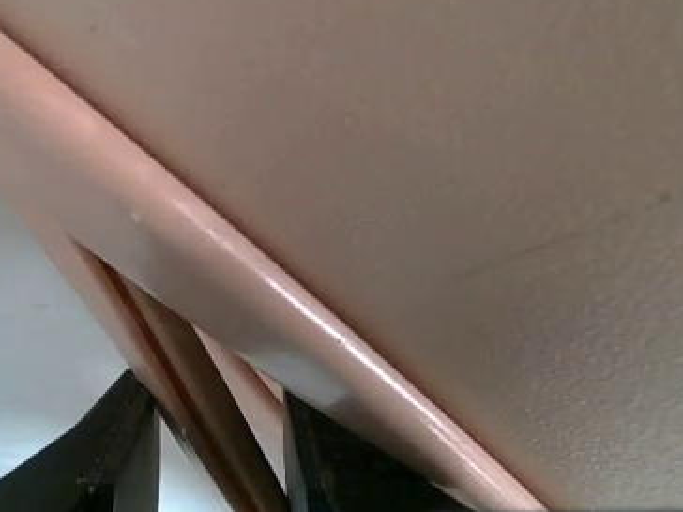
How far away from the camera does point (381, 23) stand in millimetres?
71

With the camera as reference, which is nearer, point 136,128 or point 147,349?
point 136,128

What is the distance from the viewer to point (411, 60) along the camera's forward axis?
0.073 meters

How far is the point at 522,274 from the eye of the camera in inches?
3.49

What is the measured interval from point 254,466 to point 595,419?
0.183 ft

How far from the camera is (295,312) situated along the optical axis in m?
0.092

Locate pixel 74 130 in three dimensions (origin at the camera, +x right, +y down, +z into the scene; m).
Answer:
(-0.029, -0.014, 0.079)

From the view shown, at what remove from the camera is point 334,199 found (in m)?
0.085

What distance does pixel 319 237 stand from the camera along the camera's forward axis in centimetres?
8.8

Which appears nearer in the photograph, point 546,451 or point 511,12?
point 511,12

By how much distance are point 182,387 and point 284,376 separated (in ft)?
0.076

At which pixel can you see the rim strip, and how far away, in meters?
(218, 261), 0.087 meters

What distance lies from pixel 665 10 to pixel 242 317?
56mm

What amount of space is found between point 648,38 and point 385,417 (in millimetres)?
56

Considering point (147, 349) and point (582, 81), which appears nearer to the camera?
point (582, 81)

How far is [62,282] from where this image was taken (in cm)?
18.0

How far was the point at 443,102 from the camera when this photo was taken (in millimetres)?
75

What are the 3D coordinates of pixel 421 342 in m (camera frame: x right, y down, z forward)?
(0.010, 0.011, 0.097)
